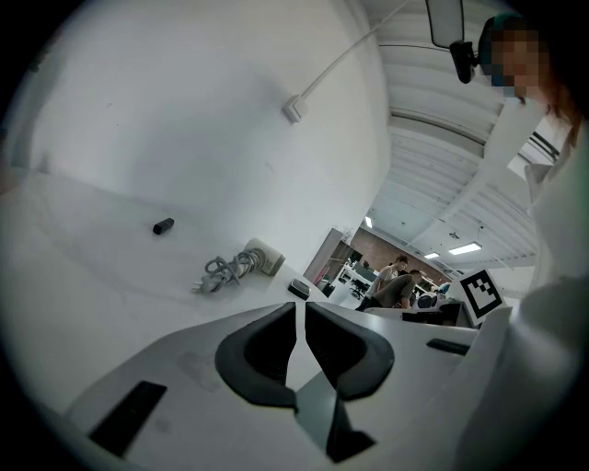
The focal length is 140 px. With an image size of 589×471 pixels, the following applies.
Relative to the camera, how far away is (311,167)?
2.387 feet

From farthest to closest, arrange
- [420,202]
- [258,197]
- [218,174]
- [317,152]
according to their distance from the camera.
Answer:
[420,202]
[317,152]
[258,197]
[218,174]

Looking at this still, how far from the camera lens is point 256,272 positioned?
363mm

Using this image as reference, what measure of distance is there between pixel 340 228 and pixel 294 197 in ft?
3.066

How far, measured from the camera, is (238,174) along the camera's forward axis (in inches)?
18.55

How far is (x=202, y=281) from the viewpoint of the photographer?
8.38 inches

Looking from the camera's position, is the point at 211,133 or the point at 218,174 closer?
the point at 211,133

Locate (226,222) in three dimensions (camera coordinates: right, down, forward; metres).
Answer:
(-0.284, -0.053, 0.530)

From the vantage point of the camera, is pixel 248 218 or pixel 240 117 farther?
pixel 248 218

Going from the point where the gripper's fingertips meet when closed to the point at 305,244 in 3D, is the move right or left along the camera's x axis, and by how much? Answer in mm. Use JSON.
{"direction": "right", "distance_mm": 57}

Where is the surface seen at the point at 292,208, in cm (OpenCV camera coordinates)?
(-2.6, -15.3, 78.2)

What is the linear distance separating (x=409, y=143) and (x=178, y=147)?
7.620 feet

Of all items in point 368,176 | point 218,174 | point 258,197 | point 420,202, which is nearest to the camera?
point 218,174

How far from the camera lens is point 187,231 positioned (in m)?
0.332

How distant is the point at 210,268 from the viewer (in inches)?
10.35

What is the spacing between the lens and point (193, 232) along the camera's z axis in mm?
352

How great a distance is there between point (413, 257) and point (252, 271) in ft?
18.244

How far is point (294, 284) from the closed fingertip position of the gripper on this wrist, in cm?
29.2

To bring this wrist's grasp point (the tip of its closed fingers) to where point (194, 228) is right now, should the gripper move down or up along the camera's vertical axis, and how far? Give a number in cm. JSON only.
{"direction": "up", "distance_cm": 7.4}

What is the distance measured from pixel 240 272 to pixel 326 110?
33.06 inches

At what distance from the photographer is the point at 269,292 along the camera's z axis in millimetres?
314

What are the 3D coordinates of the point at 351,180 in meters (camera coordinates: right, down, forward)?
(0.482, -0.485, 1.148)

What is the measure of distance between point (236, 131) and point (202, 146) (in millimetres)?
123

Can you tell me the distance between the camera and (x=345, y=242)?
1.479 meters

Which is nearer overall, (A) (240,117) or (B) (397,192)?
(A) (240,117)

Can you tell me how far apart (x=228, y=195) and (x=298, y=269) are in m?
0.928

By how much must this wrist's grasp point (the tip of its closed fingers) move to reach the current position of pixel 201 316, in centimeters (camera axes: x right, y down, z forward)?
(-14.4, 6.3, 4.8)
